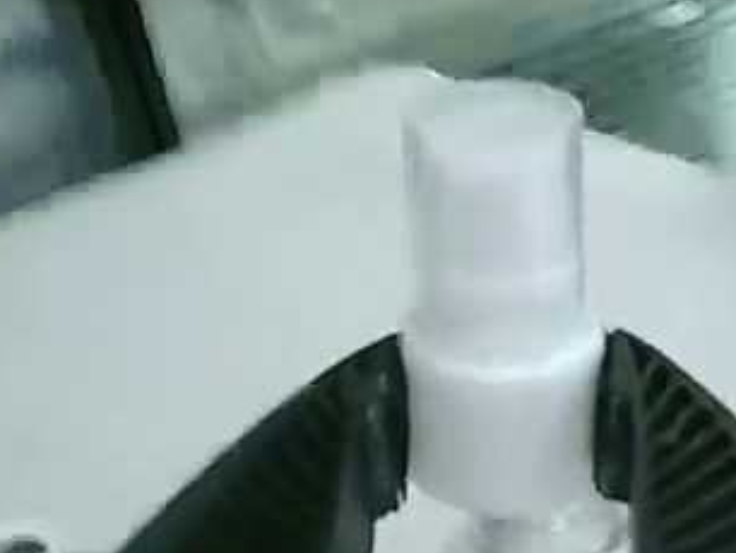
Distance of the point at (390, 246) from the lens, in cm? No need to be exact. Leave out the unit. 53
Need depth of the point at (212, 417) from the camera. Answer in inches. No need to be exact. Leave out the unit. 17
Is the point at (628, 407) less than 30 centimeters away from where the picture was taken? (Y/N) Y
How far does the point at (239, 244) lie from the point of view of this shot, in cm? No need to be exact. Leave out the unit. 54
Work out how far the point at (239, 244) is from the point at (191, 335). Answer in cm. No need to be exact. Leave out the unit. 8
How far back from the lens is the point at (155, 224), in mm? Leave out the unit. 573
